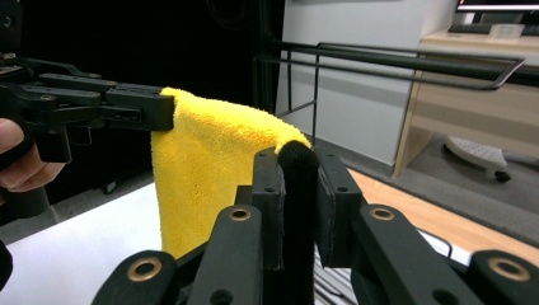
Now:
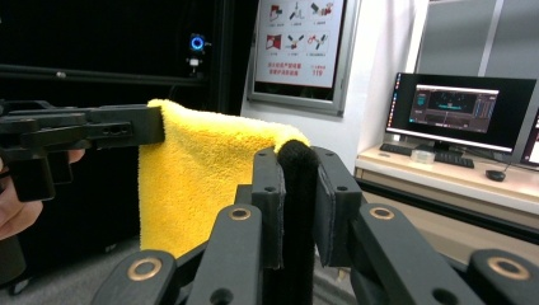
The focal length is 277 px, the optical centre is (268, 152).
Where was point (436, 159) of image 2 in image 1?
[524, 33]
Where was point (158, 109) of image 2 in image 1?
moved
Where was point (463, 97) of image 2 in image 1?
out of view
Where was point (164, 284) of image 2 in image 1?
on the gripper
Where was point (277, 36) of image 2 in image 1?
out of view
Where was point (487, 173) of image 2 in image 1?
out of view
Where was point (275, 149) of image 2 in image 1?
moved
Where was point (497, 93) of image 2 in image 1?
out of view
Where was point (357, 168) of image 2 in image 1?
[420, 53]
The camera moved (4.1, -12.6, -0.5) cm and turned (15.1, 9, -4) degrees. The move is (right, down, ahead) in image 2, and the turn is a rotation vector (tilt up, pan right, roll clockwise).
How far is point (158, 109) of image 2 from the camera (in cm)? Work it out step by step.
In image 1: it moved, so can't triangulate
Depth: about 18.0 cm
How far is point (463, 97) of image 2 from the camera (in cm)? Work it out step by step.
In image 1: out of view, so can't triangulate
Depth: about 140.5 cm
